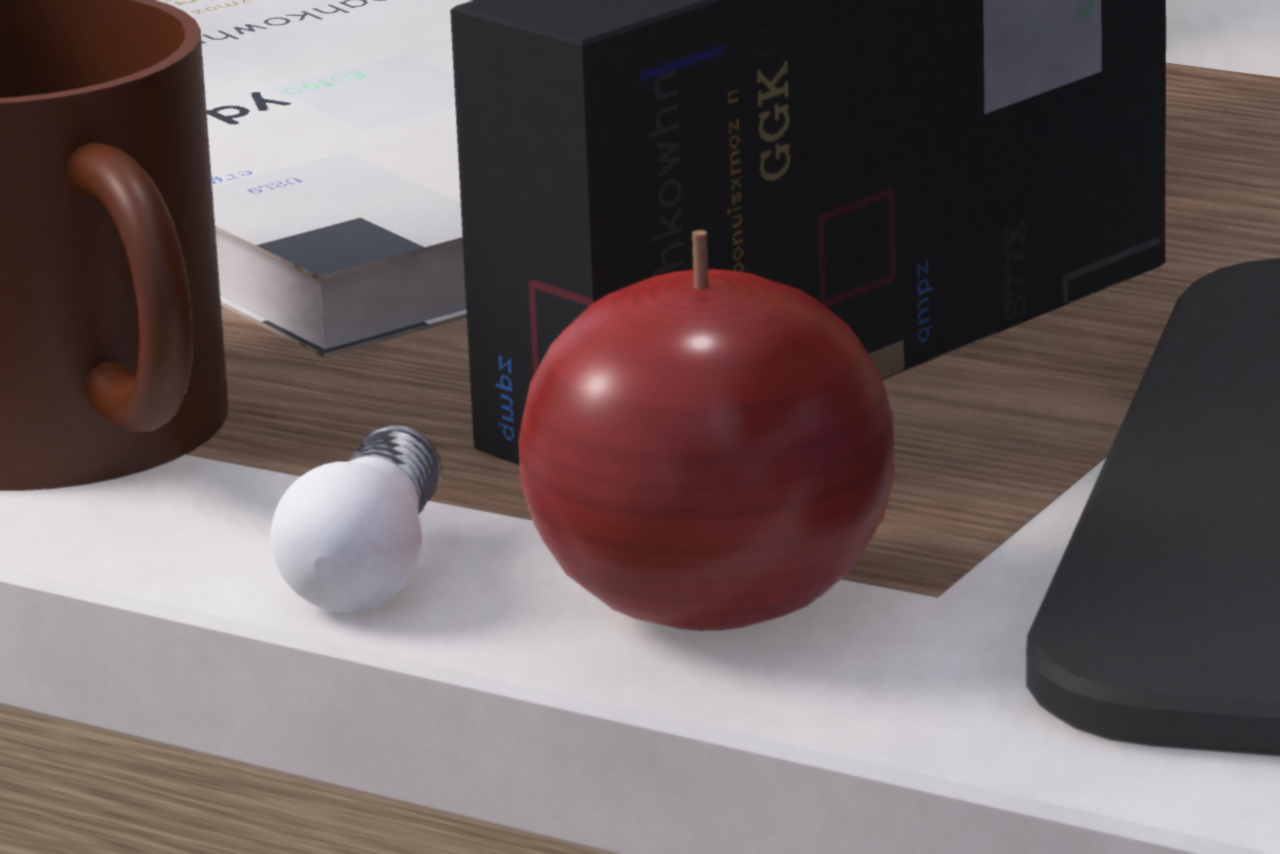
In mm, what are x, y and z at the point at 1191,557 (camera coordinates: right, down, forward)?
(99, 23, 869)

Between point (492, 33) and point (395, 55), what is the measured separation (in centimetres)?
22.4

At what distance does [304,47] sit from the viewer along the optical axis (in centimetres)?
114.5

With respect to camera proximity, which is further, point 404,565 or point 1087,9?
point 1087,9

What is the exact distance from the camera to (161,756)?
8.771ft

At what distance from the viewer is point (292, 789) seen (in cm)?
262.9

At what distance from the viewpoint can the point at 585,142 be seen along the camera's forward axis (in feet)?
2.97

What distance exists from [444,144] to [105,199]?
0.18 meters

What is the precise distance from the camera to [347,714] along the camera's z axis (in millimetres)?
876

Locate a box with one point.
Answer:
[802,163]

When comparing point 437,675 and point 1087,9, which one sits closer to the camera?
point 437,675

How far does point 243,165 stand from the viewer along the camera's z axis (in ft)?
3.50

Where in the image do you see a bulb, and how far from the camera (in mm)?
(357, 522), 870 mm

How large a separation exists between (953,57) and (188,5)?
27.2cm

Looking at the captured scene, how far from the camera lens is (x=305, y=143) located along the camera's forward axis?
1.08 metres

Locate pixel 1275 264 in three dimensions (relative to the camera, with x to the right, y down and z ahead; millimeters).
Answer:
(132, -34, 1008)

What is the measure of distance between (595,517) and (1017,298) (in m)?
0.19

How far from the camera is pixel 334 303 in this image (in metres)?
1.01

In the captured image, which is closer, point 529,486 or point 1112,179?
point 529,486
